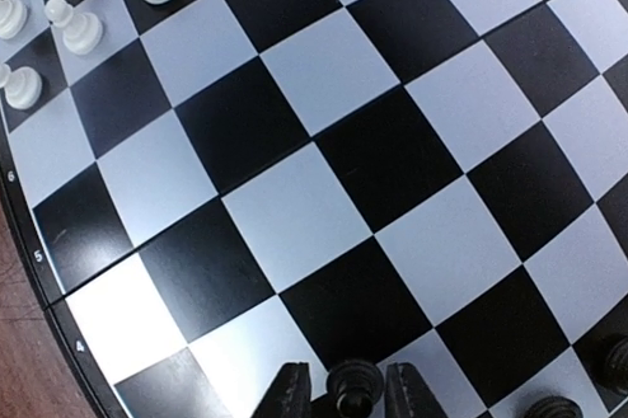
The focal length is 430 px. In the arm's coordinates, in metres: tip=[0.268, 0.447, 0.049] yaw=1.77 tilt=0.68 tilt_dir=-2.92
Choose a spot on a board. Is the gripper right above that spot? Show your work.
Board: pixel (392, 135)
Where the gripper would land: (347, 381)
Offset right in the picture ≈ 0.013 m
Offset up in the picture ≈ 0.066 m
Picture right, in the arm's axes = (cos(yaw), sin(yaw)) = (cos(1.77), sin(1.77)) = (-0.198, 0.980)
Picture up, in the arm's axes = (-sin(yaw), cos(yaw)) = (-0.980, -0.198)
Move = offset right * picture right + offset up * picture up = 0.013 * (-0.198, 0.980) + 0.066 * (-0.980, -0.198) = (-0.067, 0.000) m
New position = tip + move = (0.268, 0.447) + (-0.067, 0.000) = (0.201, 0.447) m
Length of the move = sqrt((-0.067)^2 + 0.000^2) = 0.067 m
Lined up (within 0.02 m)? 0.067 >= 0.02, so no
